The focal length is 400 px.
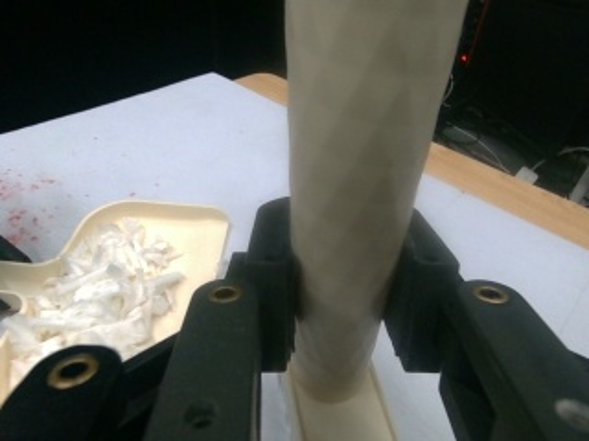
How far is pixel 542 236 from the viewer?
13.14 inches

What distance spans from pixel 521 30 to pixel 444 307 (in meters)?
1.830

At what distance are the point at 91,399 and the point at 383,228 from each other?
5.2cm

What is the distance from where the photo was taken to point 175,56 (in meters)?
1.221

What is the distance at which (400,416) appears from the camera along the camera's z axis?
0.217 metres

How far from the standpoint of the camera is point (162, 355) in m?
0.070

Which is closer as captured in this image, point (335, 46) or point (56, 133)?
point (335, 46)

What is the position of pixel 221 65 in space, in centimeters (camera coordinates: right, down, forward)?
(-24.8, -53.2, 136.9)

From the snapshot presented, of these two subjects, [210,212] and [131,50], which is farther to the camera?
[131,50]

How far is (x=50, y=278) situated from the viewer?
0.269m

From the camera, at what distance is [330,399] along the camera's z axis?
0.392 ft

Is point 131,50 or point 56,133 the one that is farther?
point 131,50

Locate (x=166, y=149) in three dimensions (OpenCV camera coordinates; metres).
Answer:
(-0.133, -0.074, 0.417)

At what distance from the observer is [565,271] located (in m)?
0.304

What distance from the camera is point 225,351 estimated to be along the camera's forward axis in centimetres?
5.8

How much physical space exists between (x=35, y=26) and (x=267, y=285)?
111.1cm

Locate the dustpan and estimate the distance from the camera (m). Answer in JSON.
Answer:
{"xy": [199, 232], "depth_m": 0.317}

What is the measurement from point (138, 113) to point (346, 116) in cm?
47.5
